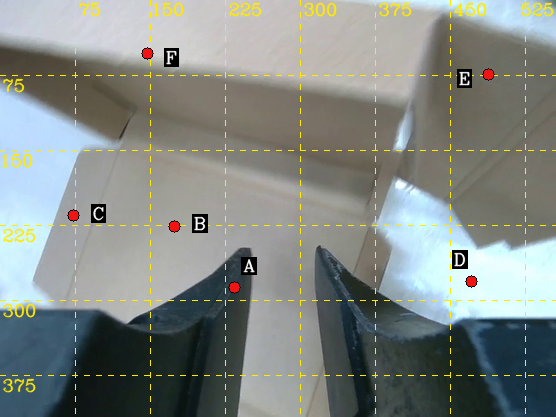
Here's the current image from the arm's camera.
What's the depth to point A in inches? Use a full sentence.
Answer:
The camera depth at point A is 4.0 inches.
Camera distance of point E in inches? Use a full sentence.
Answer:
Point E is at a depth of 3.5 inches.
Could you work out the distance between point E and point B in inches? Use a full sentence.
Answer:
From point E to point B it is 8.1 inches.
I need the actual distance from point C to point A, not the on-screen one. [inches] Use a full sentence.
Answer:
The segment joining point C and point A has a length of 8.9 inches.
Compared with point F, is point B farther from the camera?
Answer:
yes
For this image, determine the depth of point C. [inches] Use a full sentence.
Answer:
The distance from the camera to point C is 10.5 inches.
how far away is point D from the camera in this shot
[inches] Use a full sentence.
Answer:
The camera depth at point D is 7.6 inches.
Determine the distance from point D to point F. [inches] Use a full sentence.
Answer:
Point D and point F are 7.6 inches apart.
